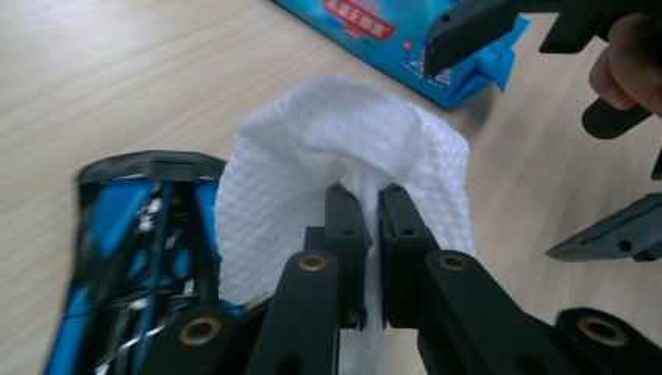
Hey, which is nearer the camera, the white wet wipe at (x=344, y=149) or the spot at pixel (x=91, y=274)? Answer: The white wet wipe at (x=344, y=149) is closer.
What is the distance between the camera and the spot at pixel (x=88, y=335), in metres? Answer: Approximately 0.113 metres.
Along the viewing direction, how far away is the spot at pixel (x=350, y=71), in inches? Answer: Its depth is about 9.8 inches.
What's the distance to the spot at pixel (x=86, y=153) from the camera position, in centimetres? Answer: Estimated at 17.0 centimetres.
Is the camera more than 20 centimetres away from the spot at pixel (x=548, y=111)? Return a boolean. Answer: True
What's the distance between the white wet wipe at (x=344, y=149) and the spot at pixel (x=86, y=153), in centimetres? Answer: Approximately 15.2 centimetres.
